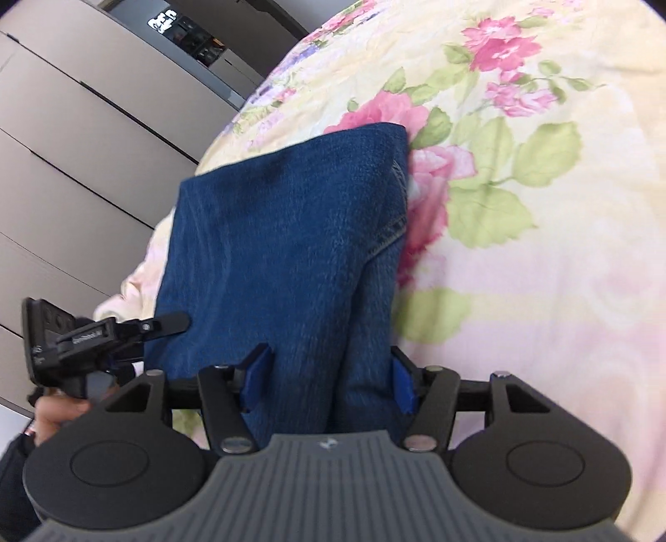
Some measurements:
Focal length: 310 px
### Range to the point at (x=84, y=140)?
About 1055 millimeters.

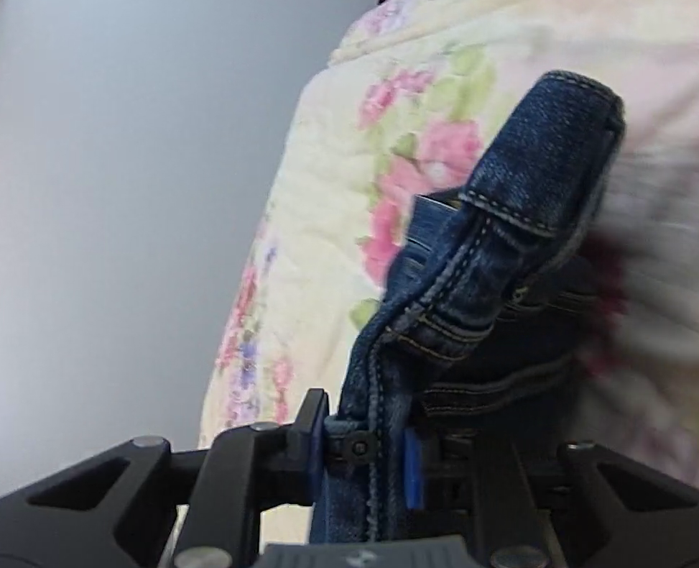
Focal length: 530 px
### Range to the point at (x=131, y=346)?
About 2191 millimeters.

